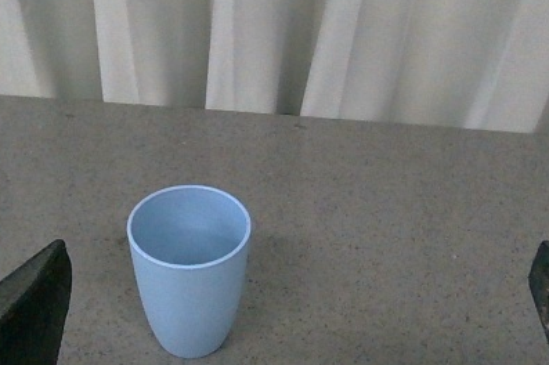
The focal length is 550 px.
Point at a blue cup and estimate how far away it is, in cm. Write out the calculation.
Pixel: (187, 230)
Opposite edges: (189, 185), (189, 357)
Size in pixels = 357 - 185 = 172 px
Real size ~ 11.7 cm
Depth = focal length * real size / size in pixels = 550 * 11.7 / 172 = 37.4 cm
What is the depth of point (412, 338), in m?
0.405
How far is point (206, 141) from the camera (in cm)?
63.6
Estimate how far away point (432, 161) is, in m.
0.613
